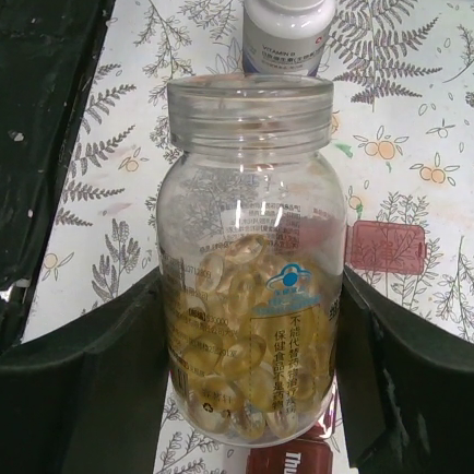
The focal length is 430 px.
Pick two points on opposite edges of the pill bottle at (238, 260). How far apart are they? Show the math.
Physical size ~ 4.7 cm
Edges: (160, 260), (343, 260)
Apparent size = 343 - 160 = 183 px
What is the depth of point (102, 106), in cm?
27.5
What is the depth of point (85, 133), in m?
0.269
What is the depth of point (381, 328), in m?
0.088
